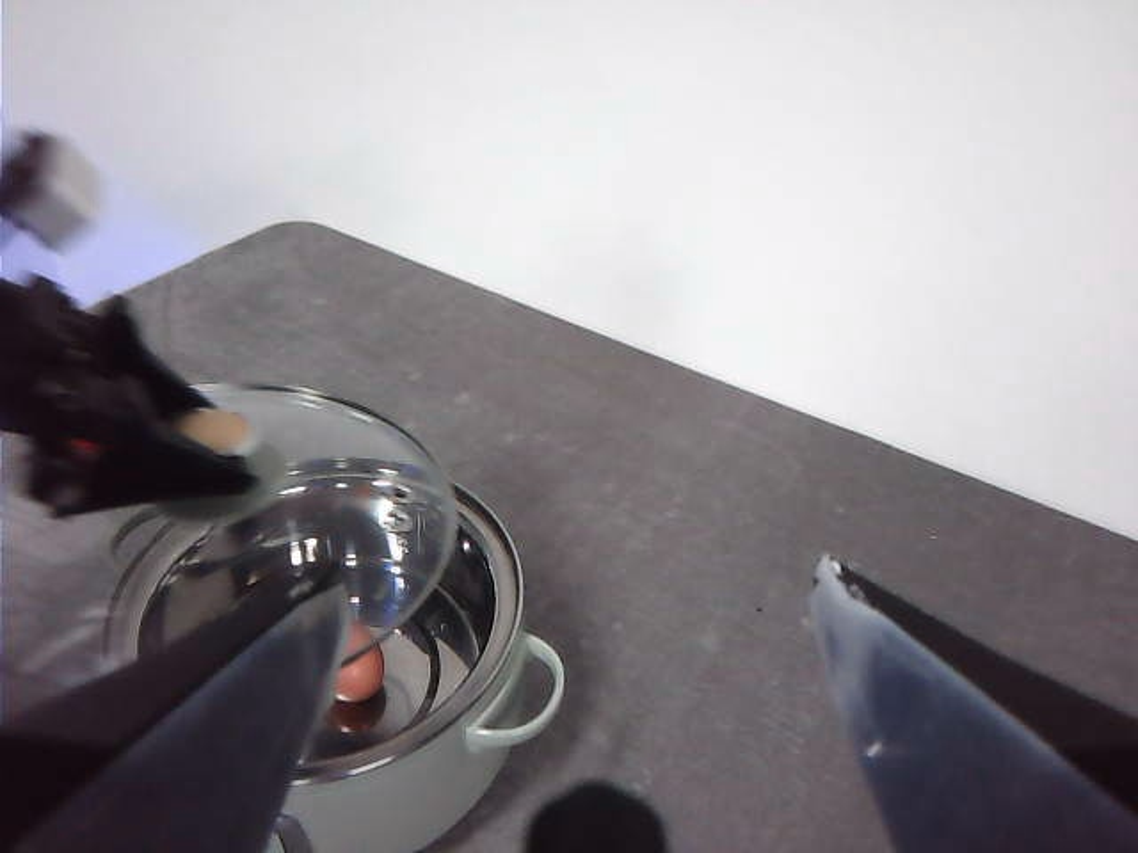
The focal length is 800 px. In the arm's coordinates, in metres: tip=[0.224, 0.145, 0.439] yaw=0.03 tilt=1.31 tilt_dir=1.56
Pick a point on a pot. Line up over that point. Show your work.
Pot: at (400, 797)
Going straight down, the gripper lands: below the picture
Gap right in the picture ≈ -0.047 m
Gap up in the picture ≈ 0.133 m
Picture right, in the arm's axes = (cos(yaw), sin(yaw)) = (cos(0.03), sin(0.03)) = (1.000, 0.030)
Picture up, in the arm's axes = (-sin(yaw), cos(yaw)) = (-0.030, 1.000)
Move = gap right * picture right + gap up * picture up = -0.047 * (1.000, 0.030) + 0.133 * (-0.030, 1.000) = (-0.051, 0.132) m
New position = tip + move = (0.224, 0.145) + (-0.051, 0.132) = (0.173, 0.277) m
Length of the move = sqrt((-0.051)^2 + 0.132^2) = 0.142 m
Lined up before moving (within 0.02 m)? 0.142 >= 0.02, so no
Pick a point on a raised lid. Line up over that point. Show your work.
Raised lid: at (345, 507)
Going straight down, the gripper lands: below the picture
Gap right in the picture ≈ -0.118 m
Gap up in the picture ≈ 0.311 m
Picture right, in the arm's axes = (cos(yaw), sin(yaw)) = (cos(0.03), sin(0.03)) = (1.000, 0.030)
Picture up, in the arm's axes = (-sin(yaw), cos(yaw)) = (-0.030, 1.000)
Move = gap right * picture right + gap up * picture up = -0.118 * (1.000, 0.030) + 0.311 * (-0.030, 1.000) = (-0.127, 0.307) m
New position = tip + move = (0.224, 0.145) + (-0.127, 0.307) = (0.097, 0.452) m
Length of the move = sqrt((-0.127)^2 + 0.307^2) = 0.332 m
Lined up before moving (within 0.02 m)? 0.332 >= 0.02, so no
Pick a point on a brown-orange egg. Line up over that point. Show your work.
Brown-orange egg: at (360, 665)
Going straight down, the gripper lands: below the picture
Gap right in the picture ≈ -0.092 m
Gap up in the picture ≈ 0.237 m
Picture right, in the arm's axes = (cos(yaw), sin(yaw)) = (cos(0.03), sin(0.03)) = (1.000, 0.030)
Picture up, in the arm's axes = (-sin(yaw), cos(yaw)) = (-0.030, 1.000)
Move = gap right * picture right + gap up * picture up = -0.092 * (1.000, 0.030) + 0.237 * (-0.030, 1.000) = (-0.099, 0.234) m
New position = tip + move = (0.224, 0.145) + (-0.099, 0.234) = (0.125, 0.379) m
Length of the move = sqrt((-0.099)^2 + 0.234^2) = 0.254 m
Lined up before moving (within 0.02 m)? 0.254 >= 0.02, so no
